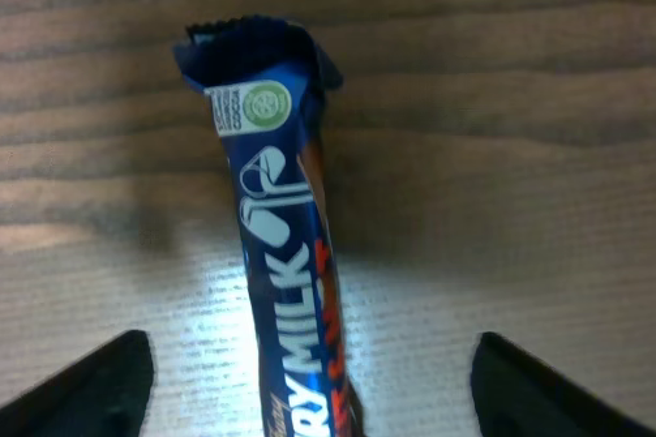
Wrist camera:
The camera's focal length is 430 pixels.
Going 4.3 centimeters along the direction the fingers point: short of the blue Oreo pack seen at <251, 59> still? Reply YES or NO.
NO
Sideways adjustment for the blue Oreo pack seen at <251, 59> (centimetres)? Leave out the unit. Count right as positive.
-1.1
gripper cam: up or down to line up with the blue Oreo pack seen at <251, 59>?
up
